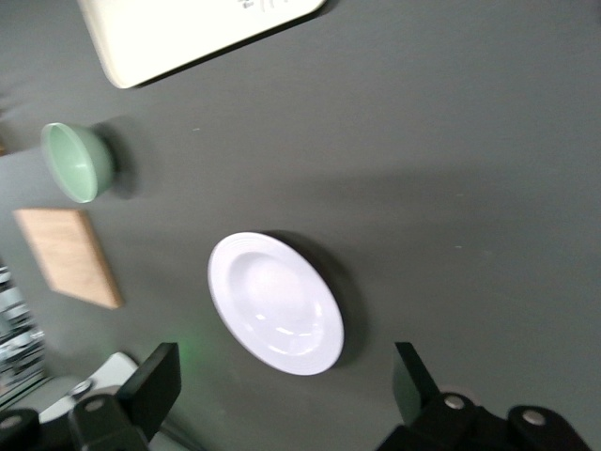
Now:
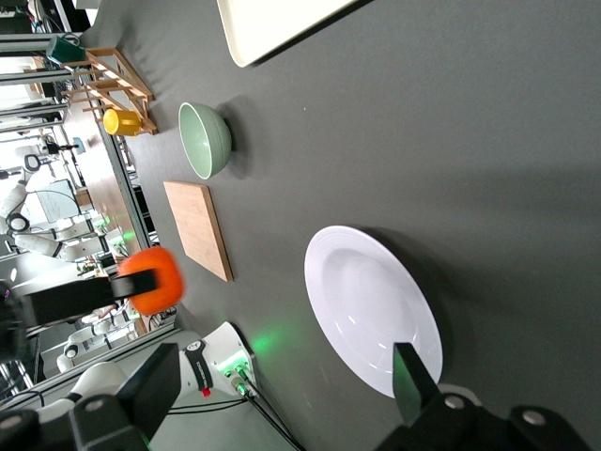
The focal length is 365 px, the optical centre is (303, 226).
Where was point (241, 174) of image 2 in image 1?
[127, 194]
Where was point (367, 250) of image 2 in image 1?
[271, 250]
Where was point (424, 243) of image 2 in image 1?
[317, 238]
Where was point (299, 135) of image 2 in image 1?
[192, 154]
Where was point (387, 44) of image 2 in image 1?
[272, 77]
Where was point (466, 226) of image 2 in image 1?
[348, 220]
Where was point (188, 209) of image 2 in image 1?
[57, 238]
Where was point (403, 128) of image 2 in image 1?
[291, 145]
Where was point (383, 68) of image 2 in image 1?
[270, 96]
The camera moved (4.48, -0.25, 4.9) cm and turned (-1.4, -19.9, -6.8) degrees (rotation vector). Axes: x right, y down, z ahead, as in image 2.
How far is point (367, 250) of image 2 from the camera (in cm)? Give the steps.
In image 1: (271, 250)
Lens distortion: small
With the camera's turn undone = (271, 250) rotated by (1.4, 19.9, 6.8) degrees = (397, 245)
Parallax in x = 397 - 367 = 30 px
Pixels from centre = 397 - 303 = 94 px
Depth = (focal length * move right - pixels from centre * move ahead) / parallax = (365 * 4.48 - 94 * 4.9) / 30 = (1635.2 - 460.6) / 30 = 1174.6 / 30 = 39.2 cm
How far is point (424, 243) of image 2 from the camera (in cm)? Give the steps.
In image 1: (317, 238)
Lens distortion: small
With the camera's turn undone = (317, 238) rotated by (1.4, 19.9, 6.8) degrees = (450, 239)
Parallax in x = 450 - 424 = 26 px
Pixels from centre = 450 - 303 = 147 px
Depth = (focal length * move right - pixels from centre * move ahead) / parallax = (365 * 4.48 - 147 * 4.9) / 26 = (1635.2 - 720.3) / 26 = 914.9 / 26 = 35.2 cm
